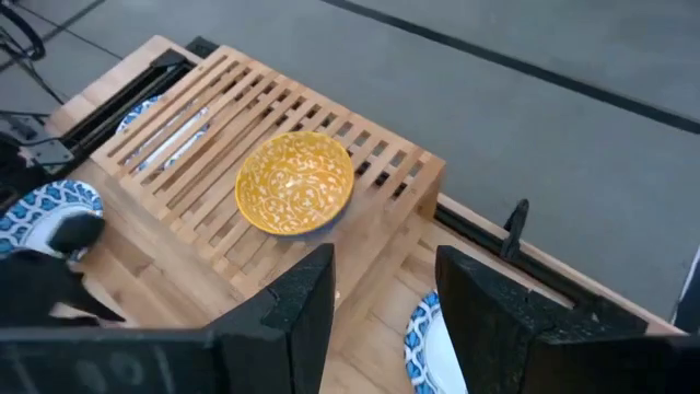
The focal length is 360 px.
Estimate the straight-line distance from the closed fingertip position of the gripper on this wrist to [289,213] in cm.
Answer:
26.6

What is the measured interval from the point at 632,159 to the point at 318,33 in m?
1.750

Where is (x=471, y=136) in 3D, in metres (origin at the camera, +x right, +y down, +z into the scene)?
(0.548, -0.291, 1.650)

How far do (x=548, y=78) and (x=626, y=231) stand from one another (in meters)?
0.844

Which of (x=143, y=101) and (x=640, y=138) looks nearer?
(x=143, y=101)

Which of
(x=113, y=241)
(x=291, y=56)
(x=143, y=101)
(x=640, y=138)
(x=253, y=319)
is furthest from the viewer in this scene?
(x=291, y=56)

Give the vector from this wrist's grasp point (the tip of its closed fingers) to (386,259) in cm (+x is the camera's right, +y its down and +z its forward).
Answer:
(4.0, 7.6, 44.2)

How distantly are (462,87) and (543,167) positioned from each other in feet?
1.894

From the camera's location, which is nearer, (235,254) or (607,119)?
(235,254)

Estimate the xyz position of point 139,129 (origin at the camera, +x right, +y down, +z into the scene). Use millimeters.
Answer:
(-305, -98, 499)

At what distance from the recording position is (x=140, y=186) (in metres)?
0.454

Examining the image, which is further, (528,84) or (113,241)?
(528,84)

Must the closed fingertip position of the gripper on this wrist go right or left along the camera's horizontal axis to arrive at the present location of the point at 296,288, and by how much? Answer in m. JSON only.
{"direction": "left", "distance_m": 0.023}

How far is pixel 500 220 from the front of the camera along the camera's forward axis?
1.438m

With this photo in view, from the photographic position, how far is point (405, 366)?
1.581 feet

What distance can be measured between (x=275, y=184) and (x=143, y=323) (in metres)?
0.348

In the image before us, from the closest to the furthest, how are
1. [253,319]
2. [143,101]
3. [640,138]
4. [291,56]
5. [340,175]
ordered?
[253,319], [340,175], [143,101], [640,138], [291,56]

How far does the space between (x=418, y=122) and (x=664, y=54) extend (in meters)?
1.313

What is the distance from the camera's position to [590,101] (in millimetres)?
1687

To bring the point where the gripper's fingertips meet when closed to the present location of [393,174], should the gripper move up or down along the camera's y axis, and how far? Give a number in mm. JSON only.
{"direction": "up", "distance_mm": 48}

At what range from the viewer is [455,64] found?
74.27 inches

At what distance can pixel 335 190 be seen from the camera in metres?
0.366

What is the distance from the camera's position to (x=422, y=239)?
56.4cm

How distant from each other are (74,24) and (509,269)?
315.2cm

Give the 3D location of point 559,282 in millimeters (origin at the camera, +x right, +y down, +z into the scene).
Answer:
(289, 118, 496)

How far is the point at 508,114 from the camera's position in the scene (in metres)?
1.693

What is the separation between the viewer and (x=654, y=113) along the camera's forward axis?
1.619 metres
